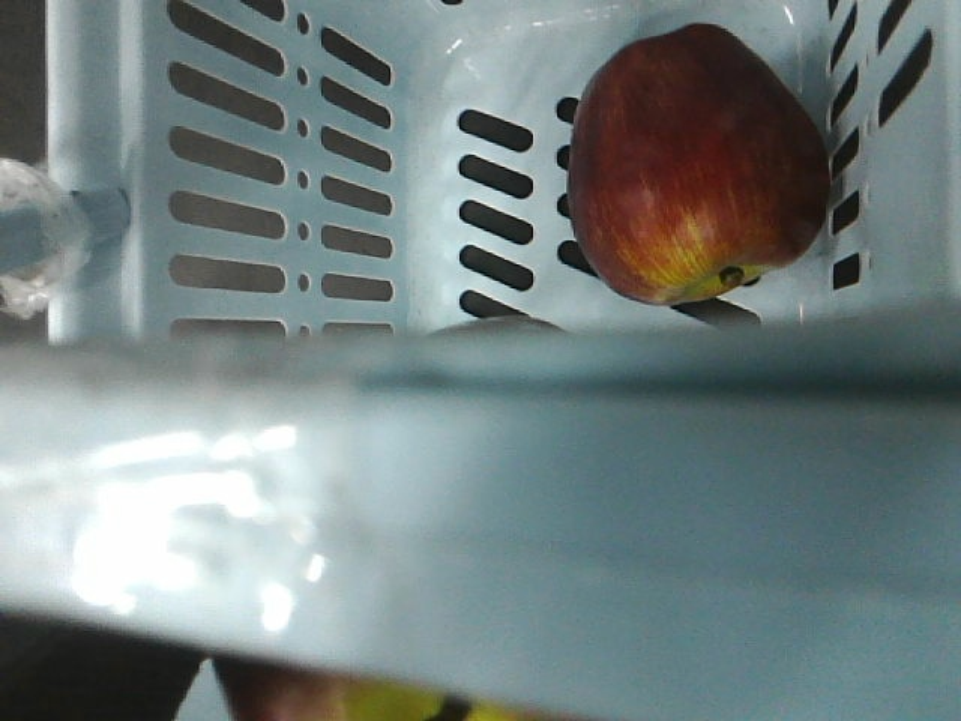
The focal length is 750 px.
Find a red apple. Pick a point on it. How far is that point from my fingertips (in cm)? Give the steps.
Where the fingertips would meet: at (488, 522), depth ≈ 12.0 cm
Red apple: at (698, 179), depth ≈ 21.0 cm
Ahead = object depth − fingertip depth = 21.0 − 12.0 = 9.0 cm
Right of the fingertips ≈ 5.9 cm
Down from the fingertips ≈ -7.4 cm
Straight-line distance = √(ahead² + right² + down²) = √(9.0² + 5.9² + (-7.4)²) = 13.1 cm
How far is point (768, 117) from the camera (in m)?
0.212
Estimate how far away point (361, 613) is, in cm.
8.1
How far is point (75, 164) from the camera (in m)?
0.172
